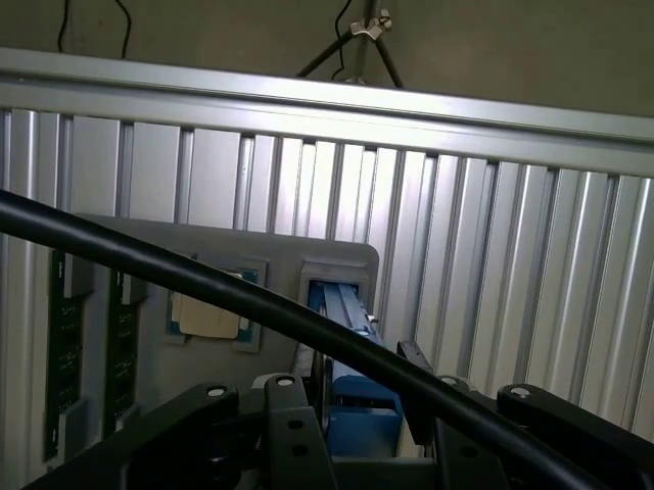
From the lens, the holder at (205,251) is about 25 cm away.
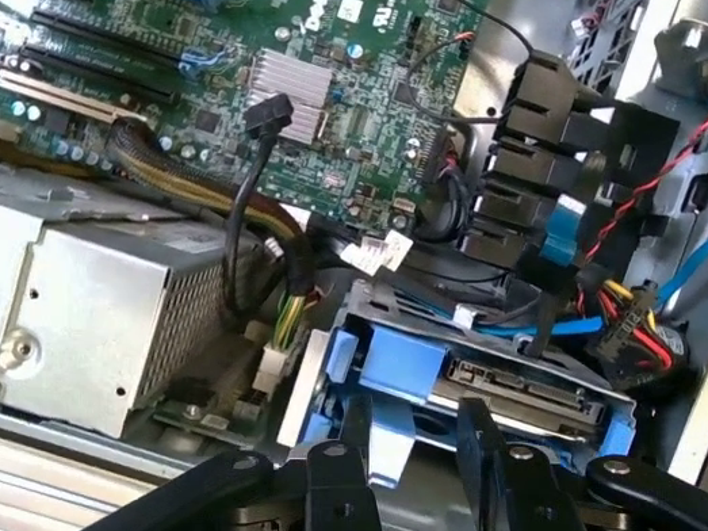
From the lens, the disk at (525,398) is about 20 cm away.
